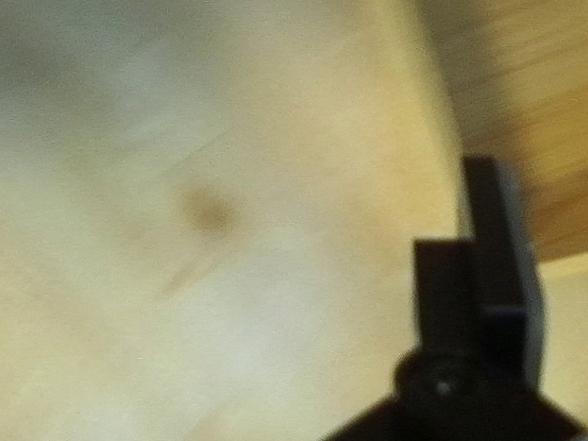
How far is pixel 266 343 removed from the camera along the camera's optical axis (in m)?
0.395

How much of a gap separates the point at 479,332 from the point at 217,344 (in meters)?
0.279

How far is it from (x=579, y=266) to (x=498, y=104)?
0.068 meters

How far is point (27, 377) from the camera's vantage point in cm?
38.6

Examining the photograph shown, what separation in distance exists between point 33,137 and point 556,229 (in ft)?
0.601

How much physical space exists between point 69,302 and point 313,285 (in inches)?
3.58

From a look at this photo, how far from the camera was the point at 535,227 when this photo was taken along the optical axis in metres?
0.350

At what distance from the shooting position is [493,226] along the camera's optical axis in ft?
0.465

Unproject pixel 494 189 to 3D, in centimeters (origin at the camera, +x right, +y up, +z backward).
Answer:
(3.2, 0.5, -15.3)

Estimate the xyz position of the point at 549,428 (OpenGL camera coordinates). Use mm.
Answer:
(27, -22, -104)

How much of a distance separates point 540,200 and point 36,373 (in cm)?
20.0

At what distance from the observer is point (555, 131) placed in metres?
0.364

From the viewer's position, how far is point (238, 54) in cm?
34.3

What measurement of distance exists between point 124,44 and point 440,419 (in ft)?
0.827

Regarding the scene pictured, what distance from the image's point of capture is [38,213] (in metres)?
0.358

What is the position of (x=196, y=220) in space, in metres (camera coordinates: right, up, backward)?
(-0.035, 0.000, -0.368)

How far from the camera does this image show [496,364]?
118mm

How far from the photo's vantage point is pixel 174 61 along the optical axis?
13.43 inches
